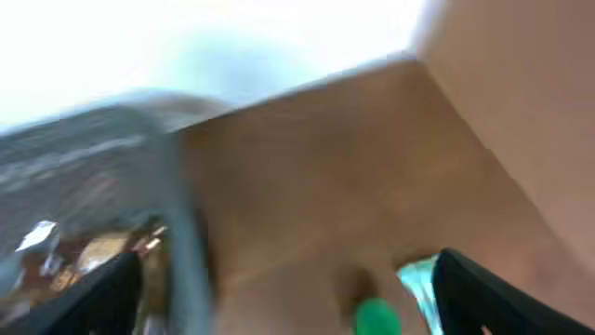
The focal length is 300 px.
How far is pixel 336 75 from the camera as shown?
2.398ft

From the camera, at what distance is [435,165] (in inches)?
24.74

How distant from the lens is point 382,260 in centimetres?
54.5

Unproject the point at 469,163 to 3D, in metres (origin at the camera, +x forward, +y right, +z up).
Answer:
(0.630, 0.368, 0.006)

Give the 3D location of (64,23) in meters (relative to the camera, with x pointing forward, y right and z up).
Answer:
(0.393, -0.303, 0.188)

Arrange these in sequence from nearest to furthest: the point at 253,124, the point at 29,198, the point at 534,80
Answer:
the point at 29,198, the point at 534,80, the point at 253,124

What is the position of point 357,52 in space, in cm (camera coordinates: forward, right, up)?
(69.1, 14.4, 26.1)

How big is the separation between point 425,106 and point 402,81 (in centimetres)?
8.5

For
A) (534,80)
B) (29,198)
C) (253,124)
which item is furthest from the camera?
(253,124)

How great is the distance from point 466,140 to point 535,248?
24.2 cm

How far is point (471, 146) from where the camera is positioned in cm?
64.8

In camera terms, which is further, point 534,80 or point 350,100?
point 350,100

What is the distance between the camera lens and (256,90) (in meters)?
0.66

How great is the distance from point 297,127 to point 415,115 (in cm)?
26.9

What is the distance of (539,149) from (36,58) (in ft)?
2.69

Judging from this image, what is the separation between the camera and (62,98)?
48.3cm

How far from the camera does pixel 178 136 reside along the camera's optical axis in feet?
2.17

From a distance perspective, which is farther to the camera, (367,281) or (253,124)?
(253,124)

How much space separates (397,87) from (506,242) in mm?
394

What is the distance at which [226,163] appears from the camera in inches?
24.85

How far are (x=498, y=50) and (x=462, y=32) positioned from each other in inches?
3.52

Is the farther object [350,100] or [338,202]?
[350,100]

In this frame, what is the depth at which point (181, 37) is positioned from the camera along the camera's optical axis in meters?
0.48
